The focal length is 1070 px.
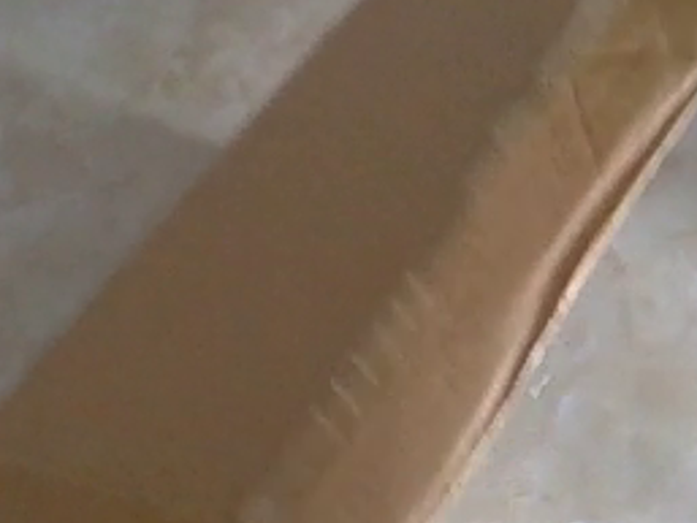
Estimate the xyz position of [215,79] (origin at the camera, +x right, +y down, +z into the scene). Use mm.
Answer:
(-41, -55, 327)

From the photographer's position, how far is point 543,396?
1.079 feet

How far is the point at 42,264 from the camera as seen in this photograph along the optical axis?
286 mm

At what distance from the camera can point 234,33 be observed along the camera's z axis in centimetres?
33.5

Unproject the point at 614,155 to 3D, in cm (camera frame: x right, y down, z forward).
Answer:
(3.9, -1.5, 16.4)

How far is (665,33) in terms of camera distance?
17.7 cm

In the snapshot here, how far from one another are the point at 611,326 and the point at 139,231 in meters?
0.153

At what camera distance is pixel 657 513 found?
329 mm

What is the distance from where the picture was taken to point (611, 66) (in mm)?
165

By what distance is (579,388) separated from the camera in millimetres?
335

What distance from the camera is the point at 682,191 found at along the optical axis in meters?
0.380

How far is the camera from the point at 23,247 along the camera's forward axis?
0.935ft

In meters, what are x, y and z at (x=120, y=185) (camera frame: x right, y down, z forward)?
(-0.065, -0.022, 0.303)
